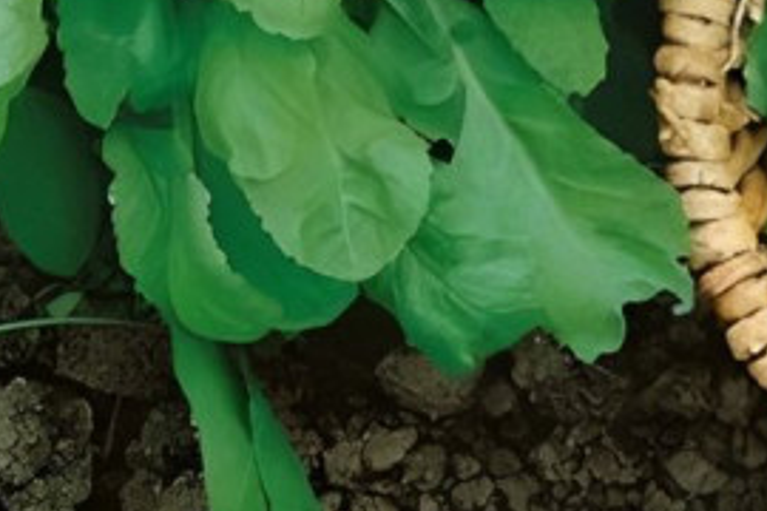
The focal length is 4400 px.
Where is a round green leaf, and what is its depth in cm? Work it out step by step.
Position in the image: (313, 146)
Endpoints: (214, 18), (396, 254)
Span in pixels = sqrt((396 - 214)^2 + (254 - 18)^2) = 298 px
Real span ≈ 7.3 cm
Distance from the camera = focal length * real span / span in pixels = 4400 * 7.3 / 298 = 107.8 cm
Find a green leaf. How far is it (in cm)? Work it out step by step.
Position in the image: (535, 234)
Endpoints: (475, 12), (541, 327)
Span in pixels = sqrt((541 - 475)^2 + (327 - 12)^2) = 322 px
Real span ≈ 8.2 cm
Distance from the camera = focal length * real span / span in pixels = 4400 * 8.2 / 322 = 112.0 cm
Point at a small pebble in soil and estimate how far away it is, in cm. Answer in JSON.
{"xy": [32, 449], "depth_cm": 122.7}
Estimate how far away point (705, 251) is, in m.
1.139
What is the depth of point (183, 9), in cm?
111.4
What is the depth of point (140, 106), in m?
1.117
